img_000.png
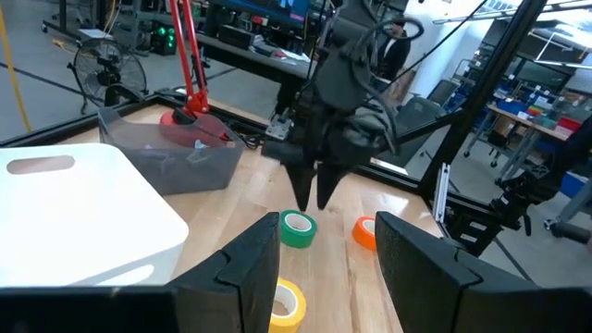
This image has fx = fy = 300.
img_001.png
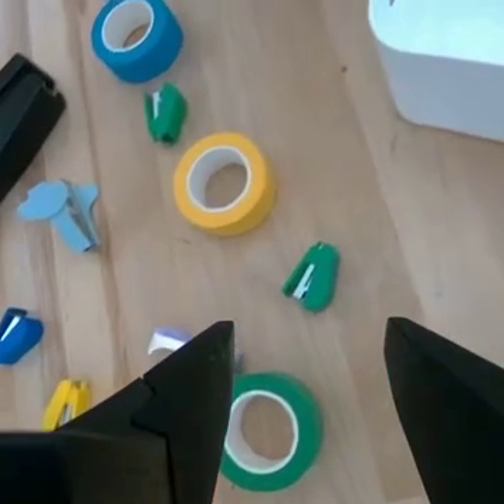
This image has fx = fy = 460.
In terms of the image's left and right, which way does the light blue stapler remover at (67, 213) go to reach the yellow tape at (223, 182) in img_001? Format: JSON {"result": "right"}
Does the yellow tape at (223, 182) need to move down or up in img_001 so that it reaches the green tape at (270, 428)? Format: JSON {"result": "down"}
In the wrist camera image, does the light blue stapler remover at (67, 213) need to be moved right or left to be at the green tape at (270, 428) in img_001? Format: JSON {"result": "right"}
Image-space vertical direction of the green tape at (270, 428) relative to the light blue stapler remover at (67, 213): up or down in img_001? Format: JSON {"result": "down"}
